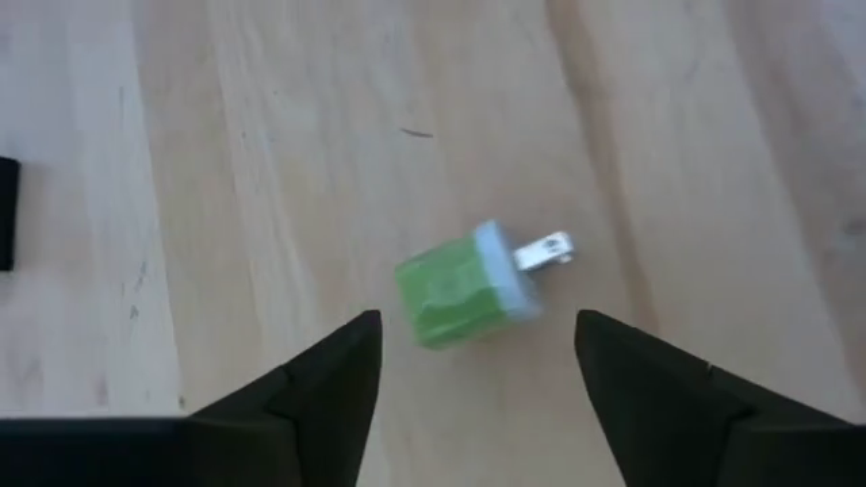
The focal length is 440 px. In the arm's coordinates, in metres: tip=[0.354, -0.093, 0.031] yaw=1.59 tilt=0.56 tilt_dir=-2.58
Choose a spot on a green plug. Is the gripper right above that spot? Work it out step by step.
Green plug: pixel (460, 288)
Going straight down, the gripper lands at: (486, 322)
Gap right in the image ≈ -0.007 m
Gap up in the image ≈ 0.009 m
Image right, in the arm's axes = (cos(yaw), sin(yaw)) = (cos(1.59), sin(1.59)) = (-0.019, 1.000)
Image up, in the arm's axes = (-sin(yaw), cos(yaw)) = (-1.000, -0.019)
Move = gap right × image right + gap up × image up = -0.007 × (-0.019, 1.000) + 0.009 × (-1.000, -0.019) = (-0.009, -0.007) m
New position = tip + move = (0.354, -0.093) + (-0.009, -0.007) = (0.345, -0.100) m
Distance to move = √((-0.009)² + (-0.007)²) = 0.011 m
Lined up (within 0.02 m)? 0.011 < 0.02, so yes
